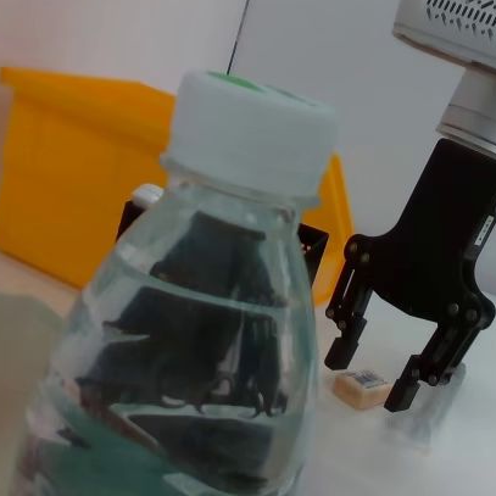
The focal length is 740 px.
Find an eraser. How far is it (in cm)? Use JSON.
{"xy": [360, 388], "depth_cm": 43.7}
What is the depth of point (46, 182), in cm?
45.4
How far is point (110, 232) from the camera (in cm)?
44.8
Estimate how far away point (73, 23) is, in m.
0.573
